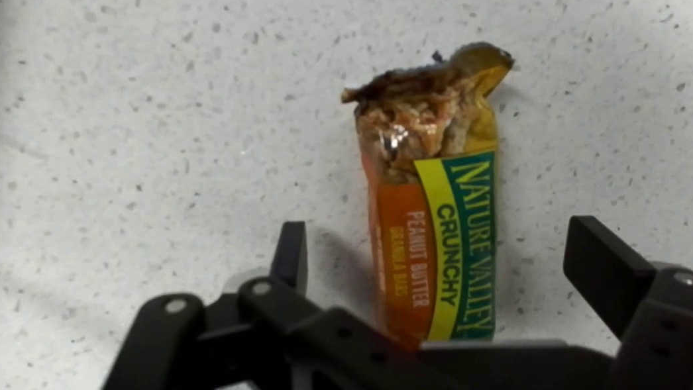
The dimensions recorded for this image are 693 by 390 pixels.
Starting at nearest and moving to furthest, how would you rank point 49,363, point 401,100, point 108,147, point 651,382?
point 651,382, point 401,100, point 108,147, point 49,363

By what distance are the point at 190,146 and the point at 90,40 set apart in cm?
4.4

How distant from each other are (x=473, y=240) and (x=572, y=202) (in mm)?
51

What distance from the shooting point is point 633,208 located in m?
0.18

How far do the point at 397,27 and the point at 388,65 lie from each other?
1.2cm

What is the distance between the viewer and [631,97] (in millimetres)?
163

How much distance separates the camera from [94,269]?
0.584ft

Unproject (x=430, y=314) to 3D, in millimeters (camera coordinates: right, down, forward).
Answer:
(28, 39, 160)

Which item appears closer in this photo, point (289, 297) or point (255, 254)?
point (289, 297)

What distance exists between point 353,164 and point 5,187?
11.9 cm

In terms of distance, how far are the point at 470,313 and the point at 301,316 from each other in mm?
80

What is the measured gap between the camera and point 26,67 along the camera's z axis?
15.2 centimetres

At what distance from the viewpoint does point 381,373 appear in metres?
0.08

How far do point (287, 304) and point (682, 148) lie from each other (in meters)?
0.15

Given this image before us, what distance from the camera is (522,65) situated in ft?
0.52

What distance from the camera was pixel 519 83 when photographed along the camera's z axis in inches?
6.31

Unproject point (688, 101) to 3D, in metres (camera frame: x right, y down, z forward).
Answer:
(0.117, -0.032, 0.165)

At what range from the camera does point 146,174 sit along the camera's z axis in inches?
6.54

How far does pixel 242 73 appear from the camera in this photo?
0.16m

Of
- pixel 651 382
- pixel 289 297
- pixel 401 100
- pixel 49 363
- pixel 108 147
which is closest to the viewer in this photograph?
pixel 651 382

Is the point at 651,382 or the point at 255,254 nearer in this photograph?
the point at 651,382

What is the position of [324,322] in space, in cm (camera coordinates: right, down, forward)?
(-0.4, 2.4, 9.3)

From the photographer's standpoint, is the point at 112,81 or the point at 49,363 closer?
the point at 112,81
